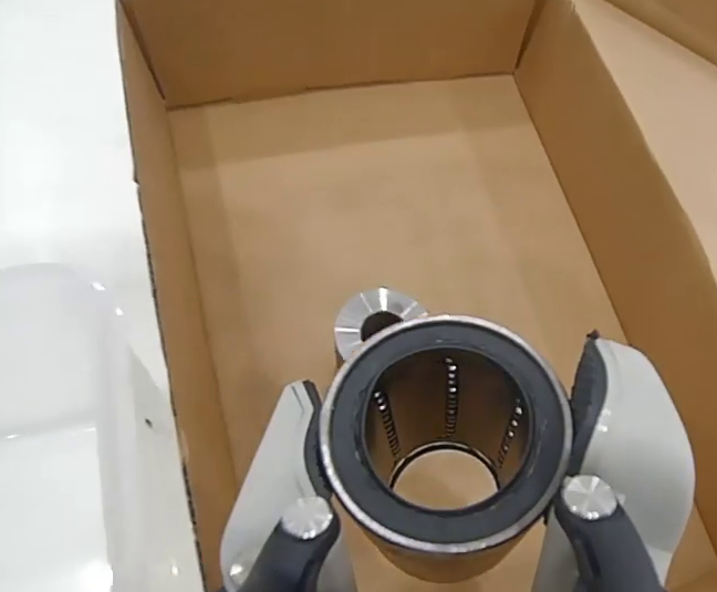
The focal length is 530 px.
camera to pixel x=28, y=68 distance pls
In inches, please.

13.2

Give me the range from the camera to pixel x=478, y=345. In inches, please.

4.4

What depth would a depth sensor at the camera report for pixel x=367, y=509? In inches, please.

3.9

